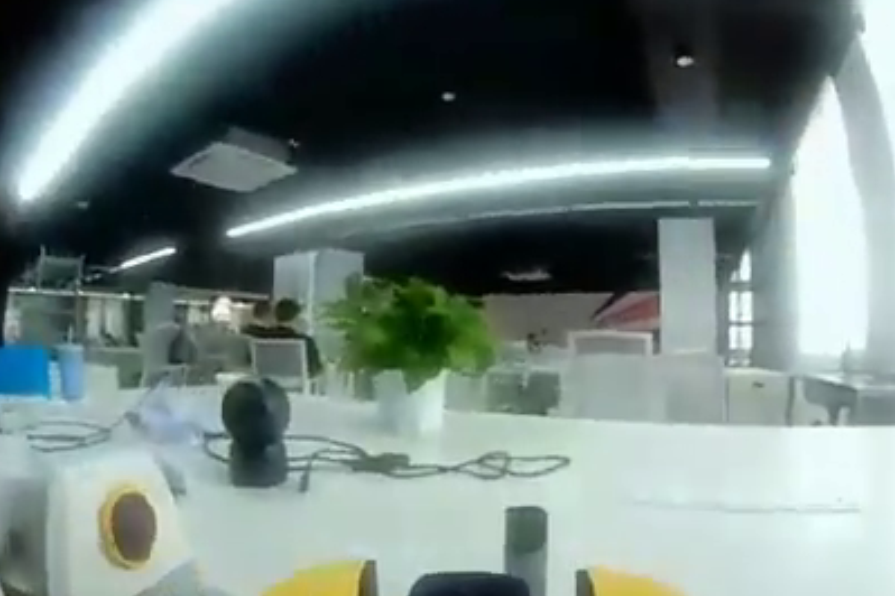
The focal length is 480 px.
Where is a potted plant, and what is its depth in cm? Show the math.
Location: (411, 332)
Opposite edges: (369, 380), (453, 296)
Size in pixels = √((453 - 369)² + (380 - 296)²) = 119 px
Physical size ≈ 22.9 cm
Depth = focal length · physical size / size in pixels = 480 · 22.9 / 119 = 92.4 cm
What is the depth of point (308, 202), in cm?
422.9
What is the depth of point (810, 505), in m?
0.443
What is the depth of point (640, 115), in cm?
295.8
